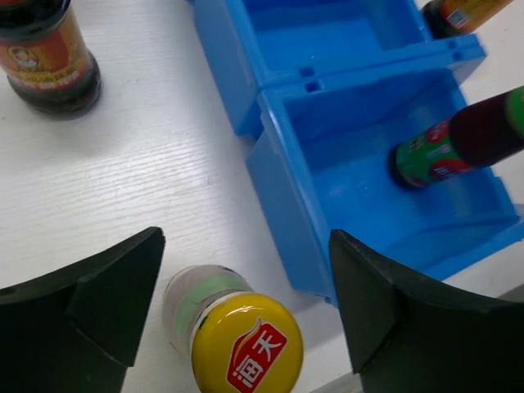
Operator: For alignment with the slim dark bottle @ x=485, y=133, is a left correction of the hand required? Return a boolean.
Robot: false
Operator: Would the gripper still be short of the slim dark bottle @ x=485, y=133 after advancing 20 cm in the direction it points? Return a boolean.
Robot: false
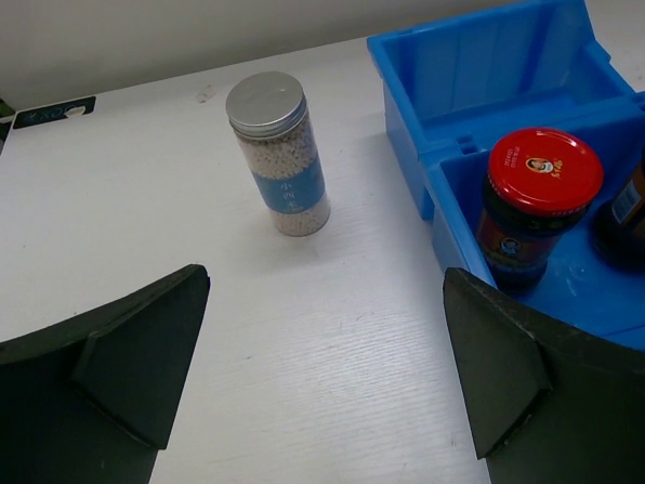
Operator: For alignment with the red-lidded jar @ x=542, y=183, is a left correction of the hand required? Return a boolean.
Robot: false
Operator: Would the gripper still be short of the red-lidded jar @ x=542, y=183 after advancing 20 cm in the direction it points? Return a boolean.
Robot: false
